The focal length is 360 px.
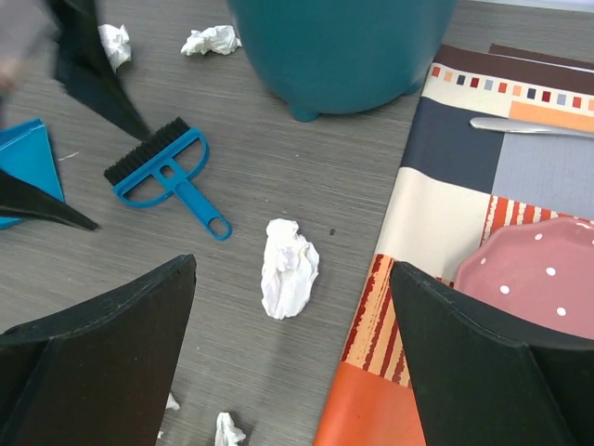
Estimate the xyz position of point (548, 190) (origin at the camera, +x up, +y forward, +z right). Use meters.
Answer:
(0.029, 0.325, 0.225)

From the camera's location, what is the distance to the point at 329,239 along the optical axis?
0.328 m

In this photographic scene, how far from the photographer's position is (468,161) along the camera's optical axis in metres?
0.345

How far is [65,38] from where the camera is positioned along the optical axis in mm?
211

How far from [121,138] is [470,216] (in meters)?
0.370

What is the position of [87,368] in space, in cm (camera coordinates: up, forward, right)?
(-3.0, 7.5, -4.4)

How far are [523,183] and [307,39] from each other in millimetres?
231

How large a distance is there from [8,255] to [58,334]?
0.370 meters

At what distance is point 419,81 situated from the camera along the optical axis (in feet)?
1.249

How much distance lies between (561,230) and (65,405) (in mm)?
344

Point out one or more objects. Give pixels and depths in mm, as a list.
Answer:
- striped placemat (445, 139): 357 mm
- pink plate (529, 288): 285 mm
- paper scraps (290, 268): 302 mm

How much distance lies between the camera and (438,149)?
13.89 inches

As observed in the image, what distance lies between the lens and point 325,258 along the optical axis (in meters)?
0.322

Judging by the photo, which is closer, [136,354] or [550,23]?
[136,354]

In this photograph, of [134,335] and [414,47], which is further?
[414,47]

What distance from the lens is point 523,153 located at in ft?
1.122

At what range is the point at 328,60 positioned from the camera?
0.963 ft

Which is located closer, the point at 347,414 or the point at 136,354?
the point at 136,354
